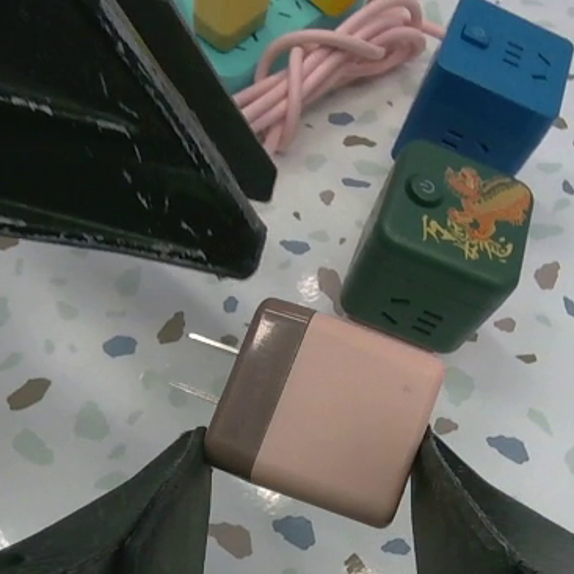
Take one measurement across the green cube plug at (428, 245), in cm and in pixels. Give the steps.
Real size ~ 5.8 cm
Endpoints: (369, 221), (518, 283)
Size in pixels = sqrt((518 - 369)**2 + (283 - 221)**2) = 161 px
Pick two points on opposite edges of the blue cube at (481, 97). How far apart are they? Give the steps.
Real size ~ 5.8 cm
Endpoints: (427, 72), (548, 128)
Size in pixels = sqrt((548 - 427)**2 + (128 - 72)**2) = 133 px
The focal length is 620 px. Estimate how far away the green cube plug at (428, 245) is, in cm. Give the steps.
Depth = focal length * real size / size in pixels = 620 * 5.8 / 161 = 22.3 cm
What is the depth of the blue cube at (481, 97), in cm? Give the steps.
Depth = focal length * real size / size in pixels = 620 * 5.8 / 133 = 27.0 cm
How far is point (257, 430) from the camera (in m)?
0.13
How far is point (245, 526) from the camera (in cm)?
25.5
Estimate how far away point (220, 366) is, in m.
0.29
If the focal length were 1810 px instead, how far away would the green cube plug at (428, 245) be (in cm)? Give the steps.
Depth = focal length * real size / size in pixels = 1810 * 5.8 / 161 = 65.2 cm
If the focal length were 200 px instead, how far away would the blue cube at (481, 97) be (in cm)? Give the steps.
Depth = focal length * real size / size in pixels = 200 * 5.8 / 133 = 8.7 cm
